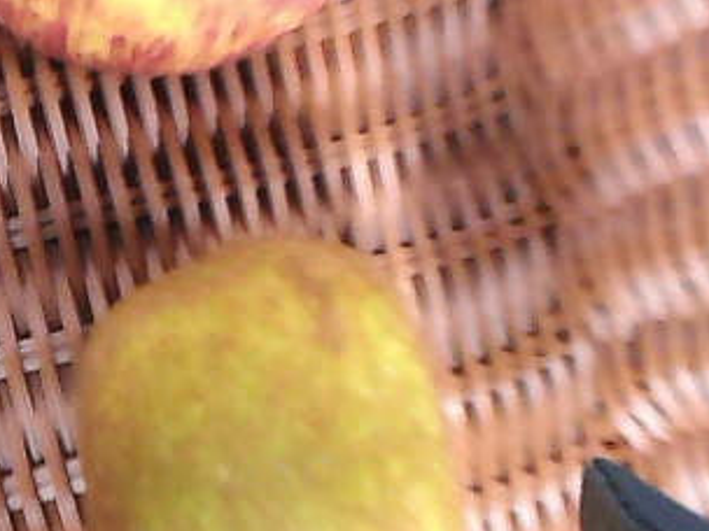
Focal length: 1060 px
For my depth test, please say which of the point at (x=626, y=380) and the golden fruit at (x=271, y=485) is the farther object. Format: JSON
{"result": "point at (x=626, y=380)"}
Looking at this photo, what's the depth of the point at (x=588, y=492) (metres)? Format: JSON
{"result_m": 0.123}
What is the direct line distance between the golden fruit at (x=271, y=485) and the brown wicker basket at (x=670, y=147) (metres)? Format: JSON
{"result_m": 0.085}
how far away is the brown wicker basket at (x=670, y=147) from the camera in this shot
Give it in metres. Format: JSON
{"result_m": 0.174}
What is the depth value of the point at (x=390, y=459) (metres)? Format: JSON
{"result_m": 0.145}
